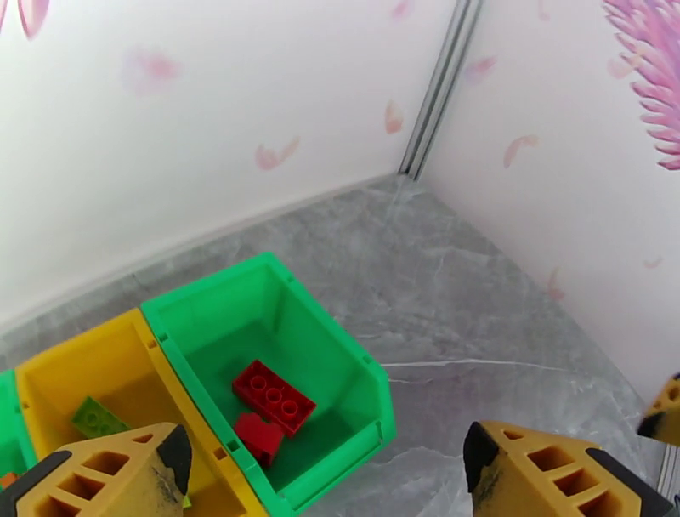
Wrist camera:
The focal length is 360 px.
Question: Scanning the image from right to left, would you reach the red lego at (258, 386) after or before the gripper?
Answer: after

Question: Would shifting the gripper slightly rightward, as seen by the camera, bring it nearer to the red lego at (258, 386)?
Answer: no

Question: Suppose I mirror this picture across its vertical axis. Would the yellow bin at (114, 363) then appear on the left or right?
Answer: right

